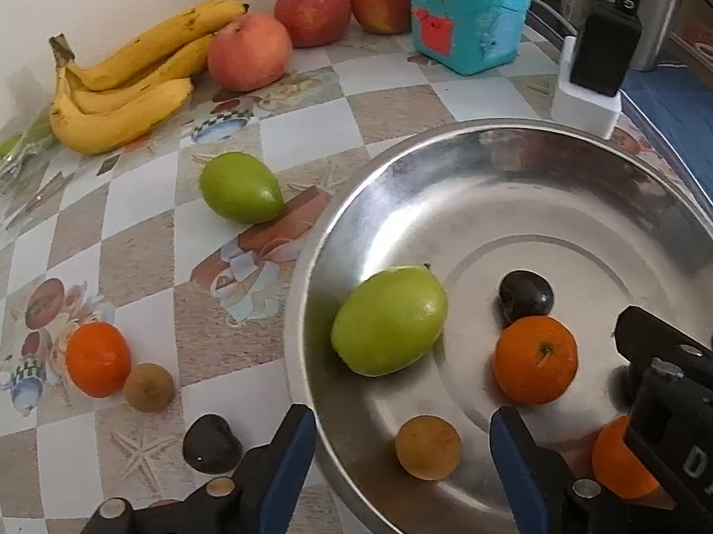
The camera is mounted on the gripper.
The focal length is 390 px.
If a scanner moves across this frame left to right, which of the green fruit at <390, 320> or the small brown fruit at <149, 388> gets scanned earlier?
1) the green fruit
2) the small brown fruit
Answer: 2
If I stand where the camera is, which way do I move my hand to go from the small brown fruit at <149, 388> to the green fruit at <390, 320>, left or right?
1) left
2) right
Answer: 2
Pulling the teal box at <467, 5> toward the side edge of the photo it's closest to: right or left?
1) left
2) right
Answer: 2
